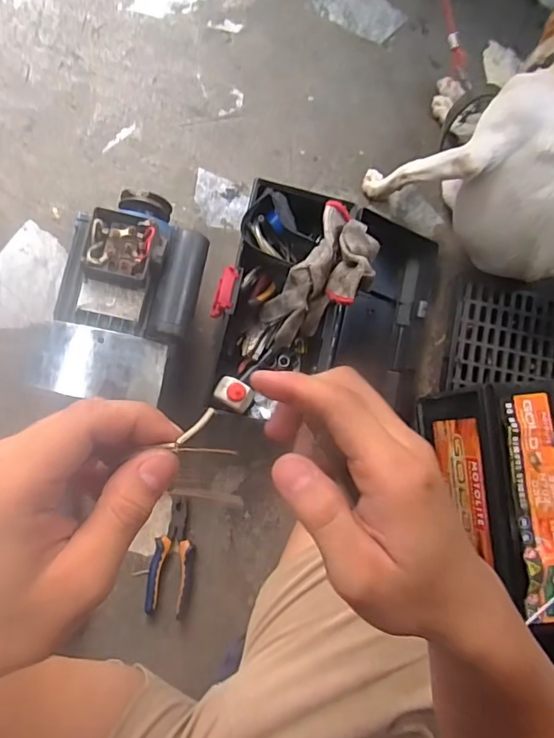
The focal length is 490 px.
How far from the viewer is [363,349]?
0.849 m

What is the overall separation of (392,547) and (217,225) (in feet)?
2.334

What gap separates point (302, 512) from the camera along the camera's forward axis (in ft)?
0.733

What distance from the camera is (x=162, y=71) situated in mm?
855

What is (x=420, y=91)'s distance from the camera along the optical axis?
37.44 inches

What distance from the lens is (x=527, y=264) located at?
30.82 inches

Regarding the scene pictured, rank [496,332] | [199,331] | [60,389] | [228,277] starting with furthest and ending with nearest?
[496,332] → [199,331] → [228,277] → [60,389]

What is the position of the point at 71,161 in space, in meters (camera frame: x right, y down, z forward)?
(-0.354, -0.352, 0.798)

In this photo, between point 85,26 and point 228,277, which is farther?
point 85,26

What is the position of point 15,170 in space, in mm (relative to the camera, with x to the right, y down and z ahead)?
(-443, -332, 775)

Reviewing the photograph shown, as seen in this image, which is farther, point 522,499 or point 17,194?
point 17,194

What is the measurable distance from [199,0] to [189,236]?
56.3 cm

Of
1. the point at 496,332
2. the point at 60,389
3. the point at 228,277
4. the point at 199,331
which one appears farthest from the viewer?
the point at 496,332

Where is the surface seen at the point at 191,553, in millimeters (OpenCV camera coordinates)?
(-139, 292, 746)

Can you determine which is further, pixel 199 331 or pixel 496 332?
pixel 496 332

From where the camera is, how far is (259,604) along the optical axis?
556mm

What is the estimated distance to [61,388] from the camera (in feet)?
1.996

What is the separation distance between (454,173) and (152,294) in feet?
1.540

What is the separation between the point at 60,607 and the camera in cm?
18.2

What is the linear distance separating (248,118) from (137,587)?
820mm

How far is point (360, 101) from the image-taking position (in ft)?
3.053

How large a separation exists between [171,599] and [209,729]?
1.045ft

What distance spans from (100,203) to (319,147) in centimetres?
40.2
